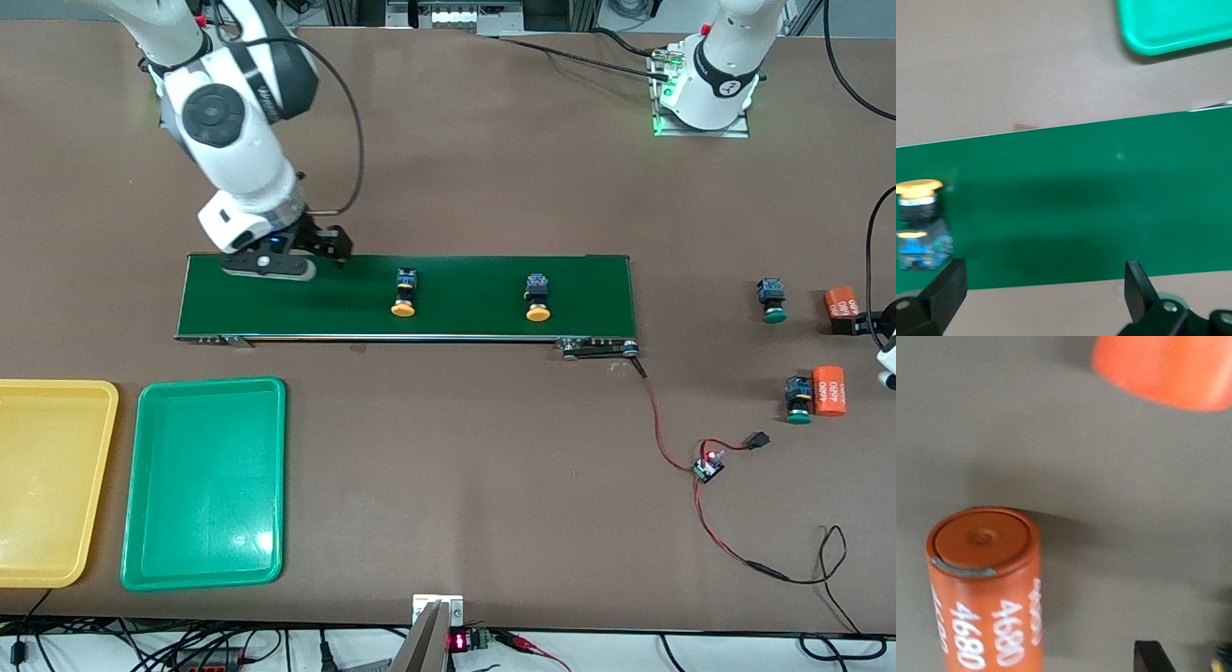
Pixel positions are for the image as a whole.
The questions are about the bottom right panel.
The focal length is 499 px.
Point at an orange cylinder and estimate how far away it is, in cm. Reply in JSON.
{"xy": [986, 607], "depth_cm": 18.8}
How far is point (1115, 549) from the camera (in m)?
0.217
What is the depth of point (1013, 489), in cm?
21.0
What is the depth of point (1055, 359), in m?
0.180
